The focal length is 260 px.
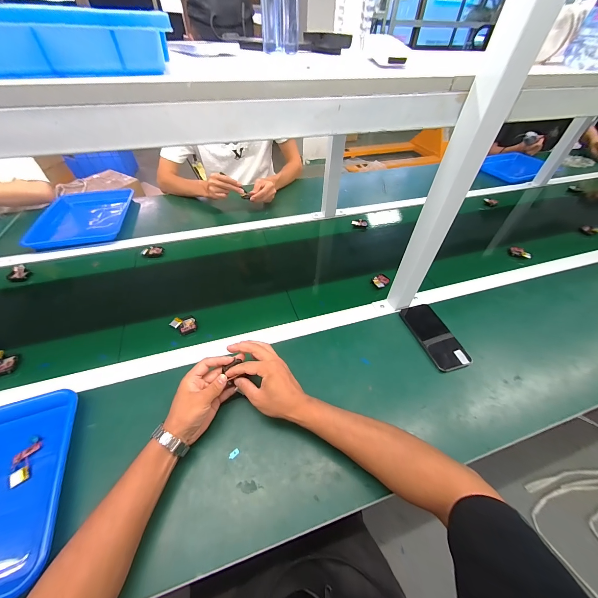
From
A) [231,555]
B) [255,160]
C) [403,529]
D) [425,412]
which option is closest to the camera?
[231,555]

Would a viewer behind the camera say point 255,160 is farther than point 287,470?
Yes

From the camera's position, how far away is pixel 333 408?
0.387m

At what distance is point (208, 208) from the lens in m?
0.912

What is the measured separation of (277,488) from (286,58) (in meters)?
0.694

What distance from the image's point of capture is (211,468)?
384 millimetres

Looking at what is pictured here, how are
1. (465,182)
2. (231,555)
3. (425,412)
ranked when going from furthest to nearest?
(425,412) → (465,182) → (231,555)

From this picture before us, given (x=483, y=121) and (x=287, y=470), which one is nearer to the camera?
(x=483, y=121)

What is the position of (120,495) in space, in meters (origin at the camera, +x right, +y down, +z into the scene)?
(-0.216, 0.237, 0.311)

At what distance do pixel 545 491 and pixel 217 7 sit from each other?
1723mm

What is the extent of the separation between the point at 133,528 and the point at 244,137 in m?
0.481

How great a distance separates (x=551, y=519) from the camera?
84.7cm

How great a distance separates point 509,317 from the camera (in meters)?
0.571

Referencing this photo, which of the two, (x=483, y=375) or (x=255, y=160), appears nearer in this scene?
(x=483, y=375)

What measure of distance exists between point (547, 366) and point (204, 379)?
2.090 feet

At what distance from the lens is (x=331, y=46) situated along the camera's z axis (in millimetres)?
464

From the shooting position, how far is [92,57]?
23.9 centimetres

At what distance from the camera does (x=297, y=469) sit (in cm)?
38.6

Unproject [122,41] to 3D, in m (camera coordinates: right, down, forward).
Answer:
(-0.162, -0.237, 0.236)

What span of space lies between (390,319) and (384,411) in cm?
20.0

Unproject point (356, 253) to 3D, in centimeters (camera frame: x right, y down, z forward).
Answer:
(20.6, -16.4, 91.8)

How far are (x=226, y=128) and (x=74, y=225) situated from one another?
0.952 meters

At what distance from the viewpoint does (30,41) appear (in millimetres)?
216
